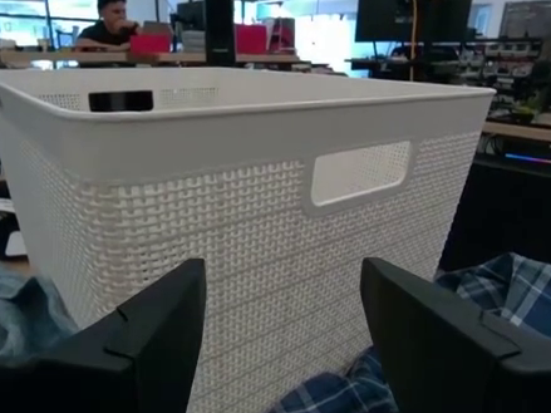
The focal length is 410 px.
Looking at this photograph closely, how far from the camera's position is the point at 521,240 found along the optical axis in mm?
1881

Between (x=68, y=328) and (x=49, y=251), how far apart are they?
50 mm

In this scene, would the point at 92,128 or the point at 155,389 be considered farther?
the point at 92,128

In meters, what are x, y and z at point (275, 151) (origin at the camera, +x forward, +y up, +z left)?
(0.177, 0.024, 0.000)

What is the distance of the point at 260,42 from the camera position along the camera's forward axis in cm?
307.0

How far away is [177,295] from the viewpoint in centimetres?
7.9

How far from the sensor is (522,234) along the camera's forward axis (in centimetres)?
187.0

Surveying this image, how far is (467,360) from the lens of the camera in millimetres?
66

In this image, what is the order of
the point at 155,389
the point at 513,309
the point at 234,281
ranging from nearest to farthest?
the point at 155,389
the point at 234,281
the point at 513,309

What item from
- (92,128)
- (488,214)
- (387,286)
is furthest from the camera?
(488,214)

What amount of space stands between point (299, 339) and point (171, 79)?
0.384 m

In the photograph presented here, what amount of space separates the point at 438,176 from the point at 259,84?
0.904 ft

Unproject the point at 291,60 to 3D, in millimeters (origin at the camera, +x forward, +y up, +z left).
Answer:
(3126, 1113, -118)

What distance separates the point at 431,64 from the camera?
237.0 cm

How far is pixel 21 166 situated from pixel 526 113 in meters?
2.300

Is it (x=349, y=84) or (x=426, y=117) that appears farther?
(x=349, y=84)

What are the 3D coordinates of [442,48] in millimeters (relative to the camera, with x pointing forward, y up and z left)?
(2526, 955, -1001)

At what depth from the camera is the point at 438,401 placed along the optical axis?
0.241ft

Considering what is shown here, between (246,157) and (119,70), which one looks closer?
(246,157)

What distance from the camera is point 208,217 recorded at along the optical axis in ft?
0.558

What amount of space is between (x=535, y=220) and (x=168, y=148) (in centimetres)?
204.0

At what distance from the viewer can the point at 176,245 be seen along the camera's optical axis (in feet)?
0.541
